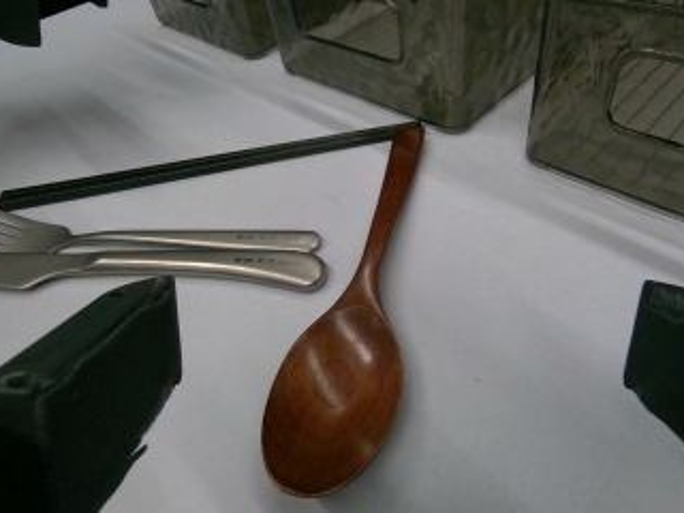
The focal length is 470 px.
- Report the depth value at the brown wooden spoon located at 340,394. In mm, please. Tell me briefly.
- The depth of the brown wooden spoon located at 340,394 is 147 mm.
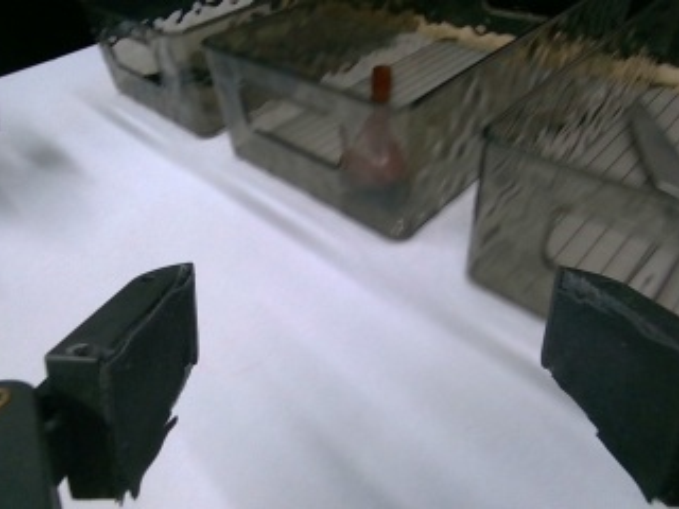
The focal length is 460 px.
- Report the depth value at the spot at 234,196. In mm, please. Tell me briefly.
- The depth of the spot at 234,196 is 283 mm.
